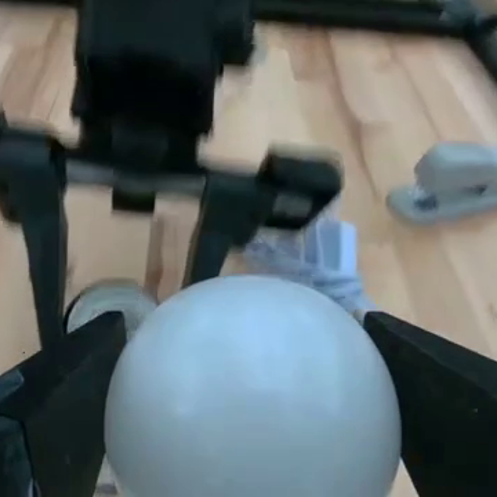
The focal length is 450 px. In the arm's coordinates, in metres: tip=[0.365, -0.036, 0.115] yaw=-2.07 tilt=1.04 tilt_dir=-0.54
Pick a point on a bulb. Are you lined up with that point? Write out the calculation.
Bulb: pixel (251, 402)
Spot straight below the gripper: (244, 324)
Error right in the image ~ -0.004 m
Error up in the image ~ -0.027 m
Image right, in the arm's axes = (cos(yaw), sin(yaw)) = (cos(-2.07), sin(-2.07)) = (-0.479, -0.878)
Image up, in the arm's axes = (-sin(yaw), cos(yaw)) = (0.878, -0.479)
Move = error right * image right + error up * image up = -0.004 * (-0.479, -0.878) + (-0.027) * (0.878, -0.479) = (-0.022, 0.016) m
Target = tip + move = (0.365, -0.036) + (-0.022, 0.016) = (0.343, -0.020) m
Length of the move = sqrt((-0.022)**2 + 0.016**2) = 0.027 m
Lined up (within 0.02 m)? 0.027 >= 0.02, so no
